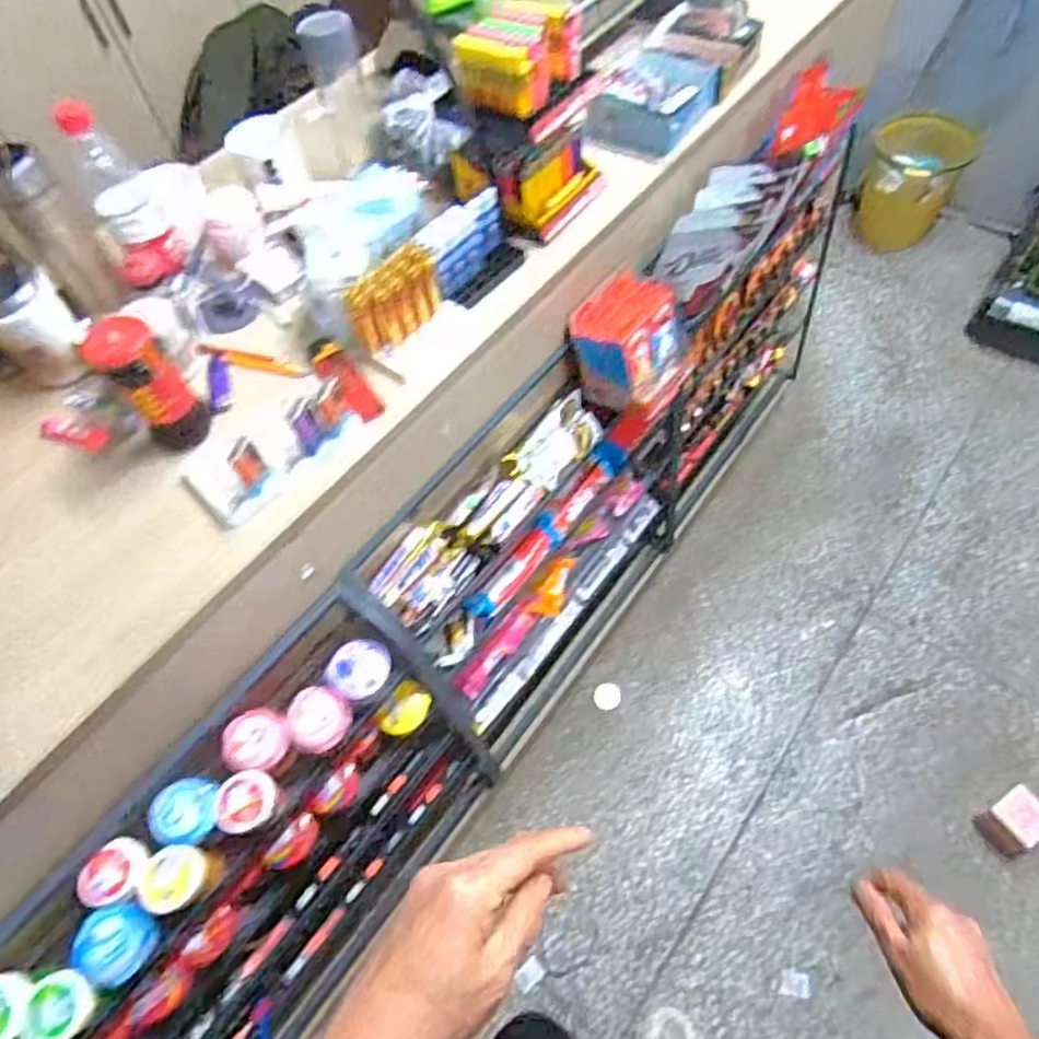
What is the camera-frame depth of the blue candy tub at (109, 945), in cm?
64.4
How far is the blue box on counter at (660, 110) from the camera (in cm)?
96.5
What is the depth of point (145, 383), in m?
0.662
